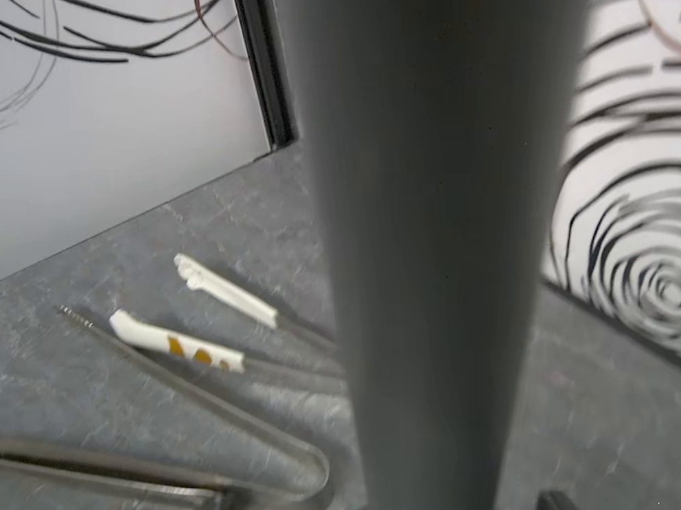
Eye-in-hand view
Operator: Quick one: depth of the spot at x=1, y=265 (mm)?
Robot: ~464 mm
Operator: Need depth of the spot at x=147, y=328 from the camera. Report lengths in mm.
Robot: ~306 mm
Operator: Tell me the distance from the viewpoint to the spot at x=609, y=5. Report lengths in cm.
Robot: ~24.3 cm
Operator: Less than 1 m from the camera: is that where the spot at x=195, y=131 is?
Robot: Yes
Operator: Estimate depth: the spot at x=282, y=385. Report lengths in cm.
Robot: ~28.9 cm
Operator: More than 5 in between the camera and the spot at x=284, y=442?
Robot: Yes
